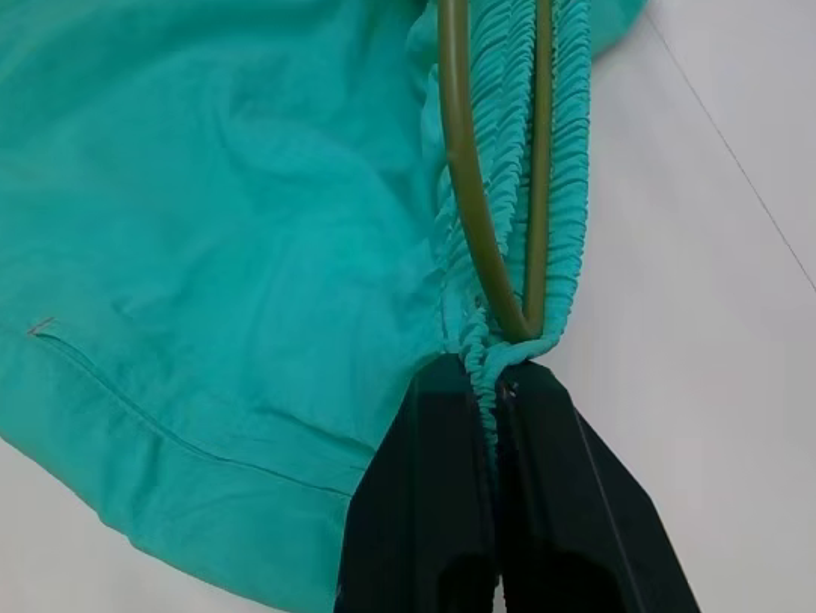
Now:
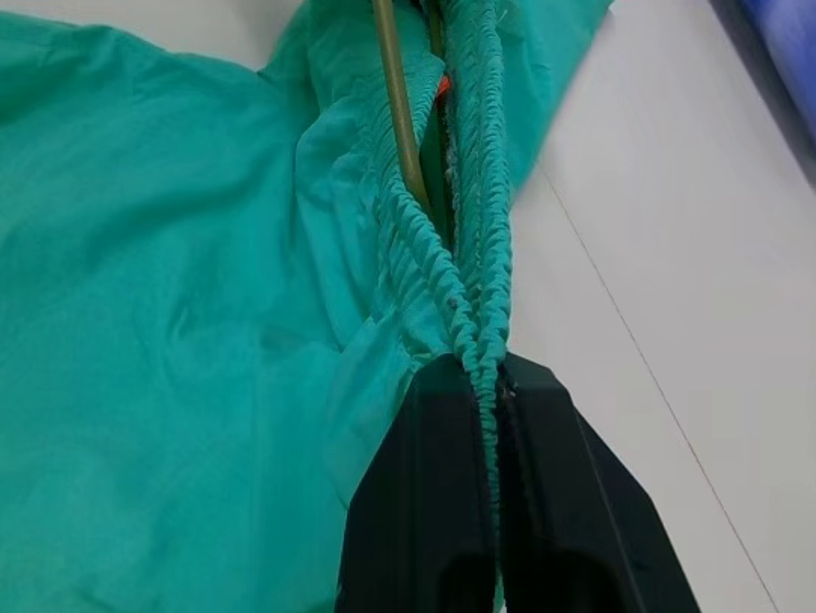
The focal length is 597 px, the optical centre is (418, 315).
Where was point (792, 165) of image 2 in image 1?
out of view
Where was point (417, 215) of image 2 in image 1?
moved
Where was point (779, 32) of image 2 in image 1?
out of view
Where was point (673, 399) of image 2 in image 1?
[785, 250]
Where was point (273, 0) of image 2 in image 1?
out of view
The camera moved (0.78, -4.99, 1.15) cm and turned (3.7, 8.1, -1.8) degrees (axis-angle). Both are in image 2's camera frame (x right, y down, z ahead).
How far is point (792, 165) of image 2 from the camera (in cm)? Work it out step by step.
Match in image 1: out of view, so can't triangulate
Depth by eye ≈ 41.0 cm
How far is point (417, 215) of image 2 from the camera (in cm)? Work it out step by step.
Match in image 1: it moved, so can't triangulate
Depth by eye ≈ 11.5 cm
